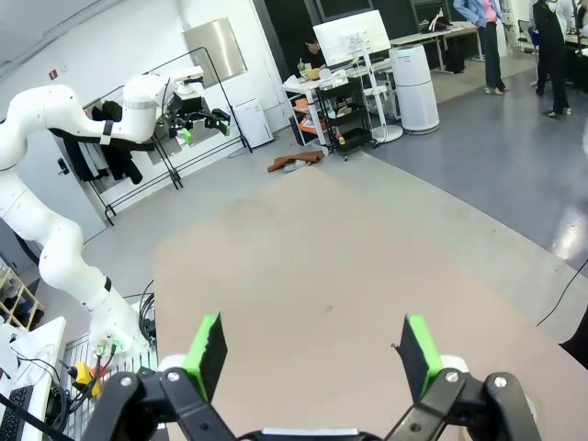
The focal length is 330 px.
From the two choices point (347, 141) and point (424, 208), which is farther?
point (347, 141)

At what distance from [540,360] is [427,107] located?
279.0 centimetres

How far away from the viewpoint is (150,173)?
3675mm

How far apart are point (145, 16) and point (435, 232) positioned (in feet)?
11.695

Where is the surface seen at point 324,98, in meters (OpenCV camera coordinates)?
(0.331, -1.126, 2.713)

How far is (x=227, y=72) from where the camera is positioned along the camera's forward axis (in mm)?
3549

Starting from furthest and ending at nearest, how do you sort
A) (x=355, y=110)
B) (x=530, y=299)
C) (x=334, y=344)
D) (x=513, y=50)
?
(x=513, y=50) > (x=355, y=110) > (x=530, y=299) > (x=334, y=344)

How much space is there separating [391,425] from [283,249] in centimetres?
50.5

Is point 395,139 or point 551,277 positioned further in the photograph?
point 395,139

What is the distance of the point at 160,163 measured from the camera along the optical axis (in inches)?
144.67

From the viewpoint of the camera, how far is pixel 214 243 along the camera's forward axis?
0.988 m

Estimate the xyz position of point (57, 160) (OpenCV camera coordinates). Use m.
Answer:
(-2.381, -0.727, 2.871)

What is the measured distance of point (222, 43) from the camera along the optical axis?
3.390 m

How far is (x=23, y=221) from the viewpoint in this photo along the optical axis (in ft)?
2.059

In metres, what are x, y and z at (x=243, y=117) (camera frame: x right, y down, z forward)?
(-0.491, -1.313, 3.727)

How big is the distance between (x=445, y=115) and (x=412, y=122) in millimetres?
512

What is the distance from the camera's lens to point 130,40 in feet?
9.815

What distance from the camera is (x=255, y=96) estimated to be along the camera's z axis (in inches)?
149.20

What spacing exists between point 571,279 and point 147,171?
3.979m

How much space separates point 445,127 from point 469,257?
1717mm

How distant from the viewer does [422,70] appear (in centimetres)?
247.7

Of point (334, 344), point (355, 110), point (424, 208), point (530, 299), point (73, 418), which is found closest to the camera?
point (334, 344)
